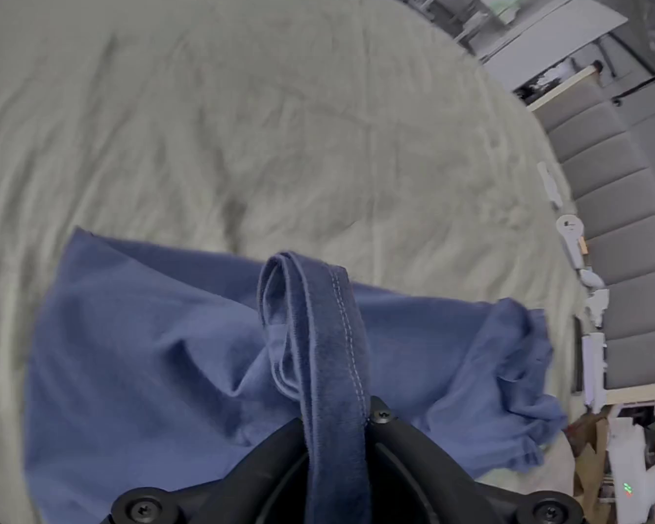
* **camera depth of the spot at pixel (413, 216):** 25.0 centimeters
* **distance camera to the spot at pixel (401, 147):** 27.9 centimeters
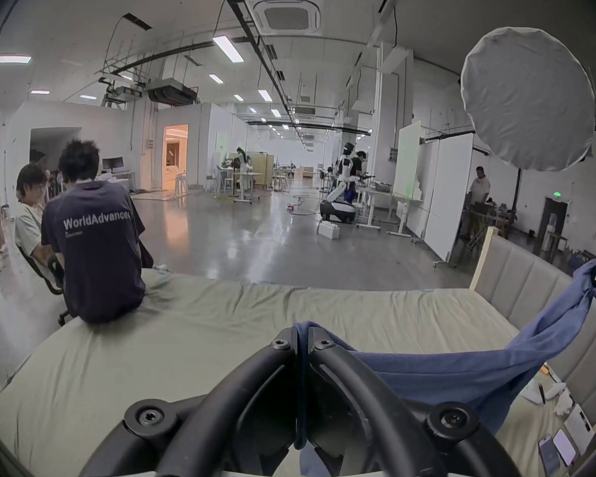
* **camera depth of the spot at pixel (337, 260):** 248.7 centimeters
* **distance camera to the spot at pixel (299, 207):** 497.9 centimeters
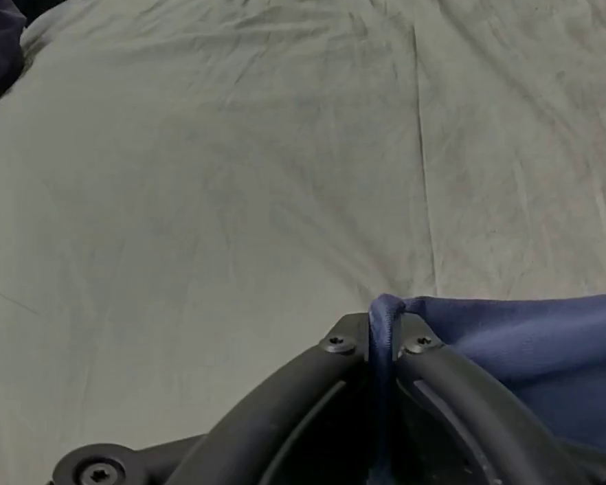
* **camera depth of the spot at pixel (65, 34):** 55.6 centimeters
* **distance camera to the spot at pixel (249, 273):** 23.7 centimeters
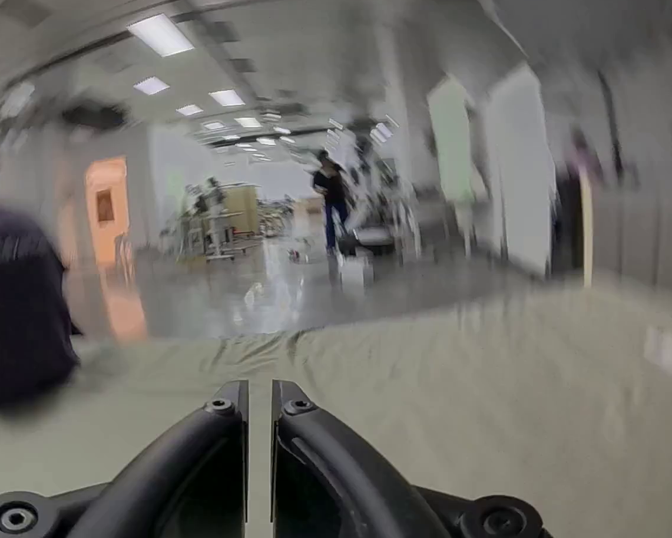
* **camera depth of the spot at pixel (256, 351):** 83.8 centimeters
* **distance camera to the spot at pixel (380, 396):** 56.8 centimeters
